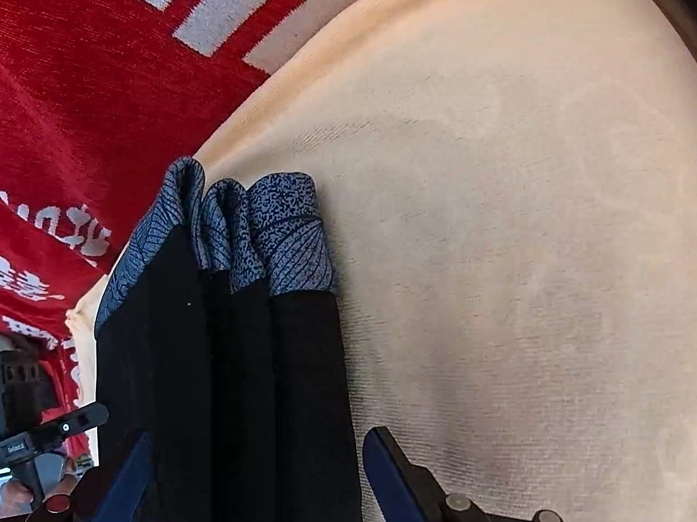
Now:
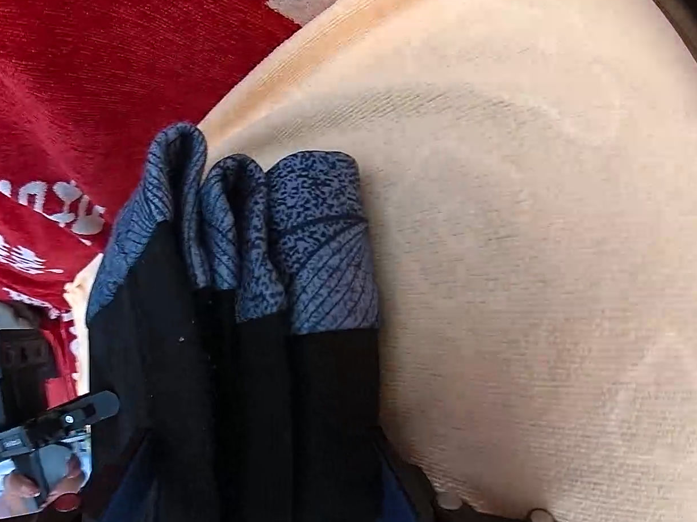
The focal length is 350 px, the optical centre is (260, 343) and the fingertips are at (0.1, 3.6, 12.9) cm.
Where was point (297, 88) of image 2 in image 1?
[266, 124]
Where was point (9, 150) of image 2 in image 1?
[30, 178]
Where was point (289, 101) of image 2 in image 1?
[261, 135]
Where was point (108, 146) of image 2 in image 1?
[117, 176]
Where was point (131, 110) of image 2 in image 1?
[138, 146]
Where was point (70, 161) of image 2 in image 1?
[84, 188]
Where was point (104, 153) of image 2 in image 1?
[114, 182]
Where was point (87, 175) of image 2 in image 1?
[98, 201]
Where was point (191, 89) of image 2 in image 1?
[186, 128]
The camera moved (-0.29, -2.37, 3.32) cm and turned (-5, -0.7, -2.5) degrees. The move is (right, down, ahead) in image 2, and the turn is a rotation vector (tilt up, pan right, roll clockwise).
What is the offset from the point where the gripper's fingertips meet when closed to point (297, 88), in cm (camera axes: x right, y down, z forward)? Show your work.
Match in image 1: (266, 124)
Lens distortion: too large to triangulate
Estimated depth: about 11.1 cm
Right of the camera: about 1.5 cm
Down from the camera: about -10.1 cm
Offset = (right, down, depth) - fingertips = (1.5, -10.1, 11.1) - (0.1, 3.6, 12.9) = (1.4, -13.7, -1.8) cm
Between the fingers? no
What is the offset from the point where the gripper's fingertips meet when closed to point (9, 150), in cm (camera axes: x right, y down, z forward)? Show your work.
Match in image 1: (30, 178)
Lens distortion: too large to triangulate
Estimated depth: about 15.2 cm
Right of the camera: about -15.8 cm
Down from the camera: about -12.2 cm
Offset = (right, down, depth) - fingertips = (-15.8, -12.2, 15.2) - (0.1, 3.6, 12.9) = (-15.9, -15.8, 2.3) cm
Between the fingers? no
